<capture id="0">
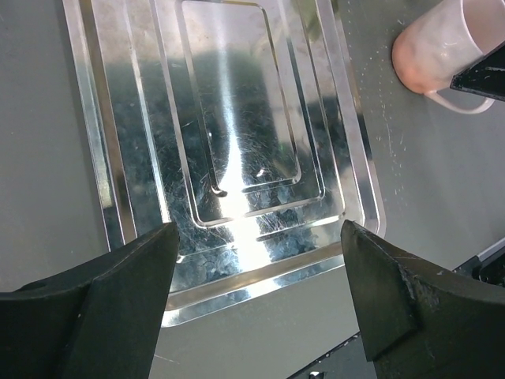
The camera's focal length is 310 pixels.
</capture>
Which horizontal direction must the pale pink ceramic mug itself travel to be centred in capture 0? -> left
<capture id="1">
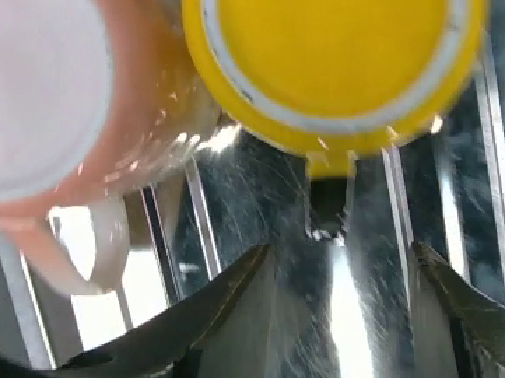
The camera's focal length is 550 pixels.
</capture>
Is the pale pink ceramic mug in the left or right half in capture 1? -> left
